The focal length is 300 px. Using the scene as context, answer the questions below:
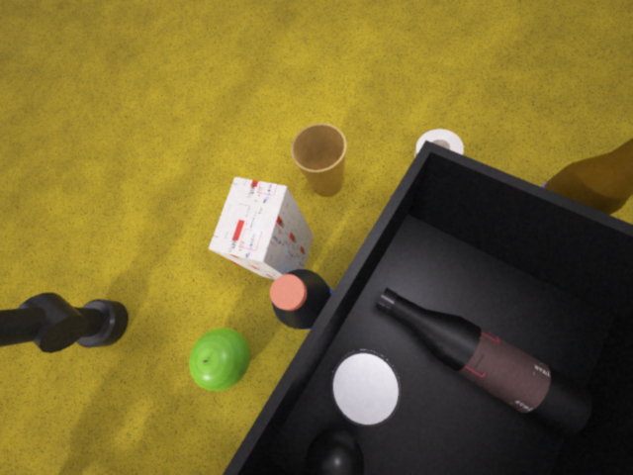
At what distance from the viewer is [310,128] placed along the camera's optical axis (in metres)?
0.407

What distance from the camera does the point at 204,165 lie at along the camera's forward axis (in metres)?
0.538

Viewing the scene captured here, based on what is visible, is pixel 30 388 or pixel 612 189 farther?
pixel 30 388

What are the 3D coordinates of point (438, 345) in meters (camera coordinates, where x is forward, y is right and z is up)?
(0.345, 0.142, -0.126)

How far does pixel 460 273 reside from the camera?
1.353ft

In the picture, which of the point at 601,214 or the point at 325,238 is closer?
the point at 601,214

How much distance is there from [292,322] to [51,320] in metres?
0.307

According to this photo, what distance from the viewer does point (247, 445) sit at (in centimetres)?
24.1

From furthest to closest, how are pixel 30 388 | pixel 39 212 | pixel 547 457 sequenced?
pixel 39 212
pixel 30 388
pixel 547 457

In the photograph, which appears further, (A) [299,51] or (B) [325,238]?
(A) [299,51]

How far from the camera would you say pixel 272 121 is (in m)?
0.543

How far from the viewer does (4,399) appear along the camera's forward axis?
1.527 ft

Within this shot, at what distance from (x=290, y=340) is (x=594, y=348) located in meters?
0.382

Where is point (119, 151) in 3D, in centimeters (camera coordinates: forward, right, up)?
(57.9, -38.4, 16.6)

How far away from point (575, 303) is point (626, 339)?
0.058m

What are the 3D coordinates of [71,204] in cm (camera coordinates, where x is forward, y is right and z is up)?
(55.9, -46.0, 6.2)

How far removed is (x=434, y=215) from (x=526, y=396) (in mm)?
225

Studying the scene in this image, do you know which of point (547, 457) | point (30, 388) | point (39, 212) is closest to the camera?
point (547, 457)

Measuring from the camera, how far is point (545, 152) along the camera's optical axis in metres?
0.447

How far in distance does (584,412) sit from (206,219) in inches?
21.28

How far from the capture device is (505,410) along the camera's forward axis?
359 mm

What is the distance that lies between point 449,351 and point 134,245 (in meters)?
0.509

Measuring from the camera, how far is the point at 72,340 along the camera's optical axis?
0.394m
